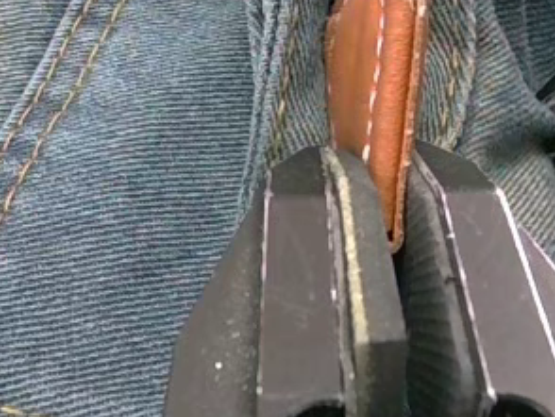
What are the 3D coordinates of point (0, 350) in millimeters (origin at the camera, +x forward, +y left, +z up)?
(106, 37, -19)

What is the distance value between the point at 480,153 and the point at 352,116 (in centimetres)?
2.5

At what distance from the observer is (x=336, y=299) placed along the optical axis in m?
0.066

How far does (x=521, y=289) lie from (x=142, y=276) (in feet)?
0.201

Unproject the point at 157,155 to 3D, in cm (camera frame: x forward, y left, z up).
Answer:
(11.9, 1.9, 0.8)

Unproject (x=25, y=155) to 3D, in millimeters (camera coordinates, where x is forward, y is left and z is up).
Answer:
(119, 39, 8)

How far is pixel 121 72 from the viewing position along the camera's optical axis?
0.125 metres

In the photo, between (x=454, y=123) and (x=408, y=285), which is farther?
(x=454, y=123)

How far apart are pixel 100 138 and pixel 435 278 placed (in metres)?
0.068

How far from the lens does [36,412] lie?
0.103 meters

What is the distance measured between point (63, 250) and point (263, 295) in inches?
2.16

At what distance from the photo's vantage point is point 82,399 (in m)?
0.104

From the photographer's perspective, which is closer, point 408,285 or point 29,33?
point 408,285

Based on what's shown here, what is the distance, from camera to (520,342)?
0.062m

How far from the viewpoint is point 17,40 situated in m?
0.128

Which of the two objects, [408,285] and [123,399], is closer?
[408,285]

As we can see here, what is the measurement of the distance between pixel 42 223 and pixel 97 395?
0.088 ft

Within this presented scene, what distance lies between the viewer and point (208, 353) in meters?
0.064

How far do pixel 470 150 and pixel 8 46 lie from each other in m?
0.079

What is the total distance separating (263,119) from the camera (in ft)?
0.350

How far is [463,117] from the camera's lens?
0.105 meters
